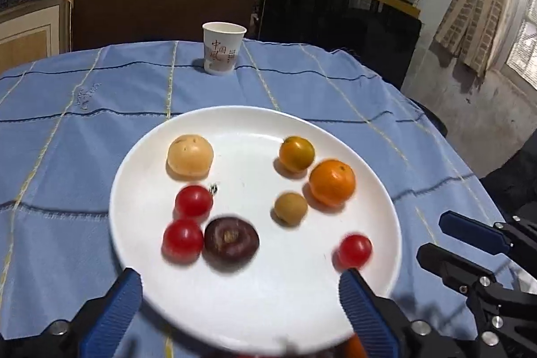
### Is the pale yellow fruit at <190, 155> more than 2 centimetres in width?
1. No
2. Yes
2. Yes

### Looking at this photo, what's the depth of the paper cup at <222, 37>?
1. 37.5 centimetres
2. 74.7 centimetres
1. 37.5 centimetres

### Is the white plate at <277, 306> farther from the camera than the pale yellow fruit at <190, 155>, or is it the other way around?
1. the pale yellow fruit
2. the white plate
1. the pale yellow fruit

